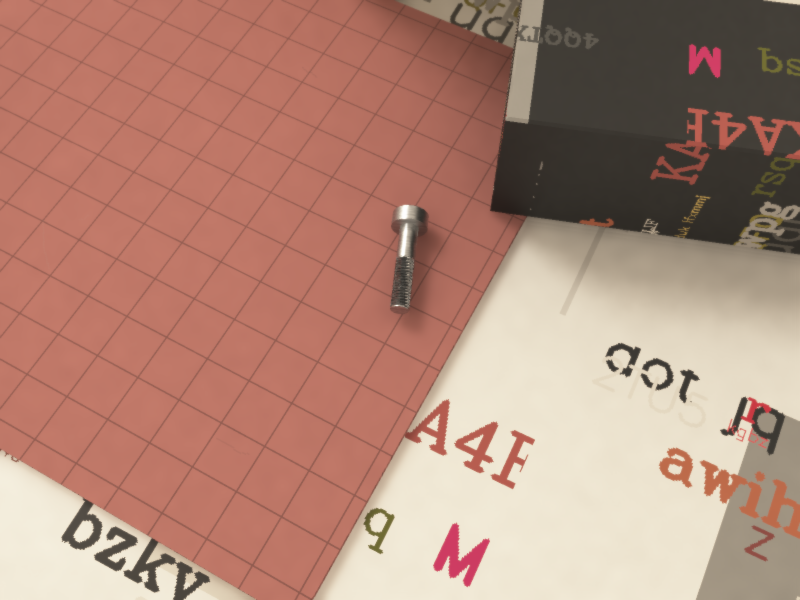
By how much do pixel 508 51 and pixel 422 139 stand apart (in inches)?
1.94

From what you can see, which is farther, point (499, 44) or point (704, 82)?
point (499, 44)

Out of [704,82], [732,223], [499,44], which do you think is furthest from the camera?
[499,44]

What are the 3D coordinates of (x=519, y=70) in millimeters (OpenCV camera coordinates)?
(34, -65, 250)

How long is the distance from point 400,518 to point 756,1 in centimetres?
18.2

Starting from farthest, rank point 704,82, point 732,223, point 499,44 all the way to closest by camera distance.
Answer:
point 499,44 → point 732,223 → point 704,82

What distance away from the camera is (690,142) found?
0.239m

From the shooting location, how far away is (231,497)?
0.803 feet

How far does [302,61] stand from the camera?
314mm

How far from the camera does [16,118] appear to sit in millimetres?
303

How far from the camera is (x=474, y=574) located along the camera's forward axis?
23.9 cm

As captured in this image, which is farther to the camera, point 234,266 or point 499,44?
point 499,44

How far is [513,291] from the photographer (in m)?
0.276

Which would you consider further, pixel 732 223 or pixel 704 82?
pixel 732 223

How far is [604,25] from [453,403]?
0.388 feet

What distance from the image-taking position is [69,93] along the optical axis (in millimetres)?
307

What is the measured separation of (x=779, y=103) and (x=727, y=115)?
0.016 metres

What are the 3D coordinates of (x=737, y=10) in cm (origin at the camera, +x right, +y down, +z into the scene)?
(9.9, -8.5, 26.0)

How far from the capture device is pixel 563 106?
244 millimetres

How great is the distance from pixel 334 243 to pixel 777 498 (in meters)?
0.149

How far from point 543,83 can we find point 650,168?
0.039m

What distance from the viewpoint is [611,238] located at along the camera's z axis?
28.5 centimetres

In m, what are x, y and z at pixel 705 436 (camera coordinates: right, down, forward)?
(0.088, 0.039, 0.256)
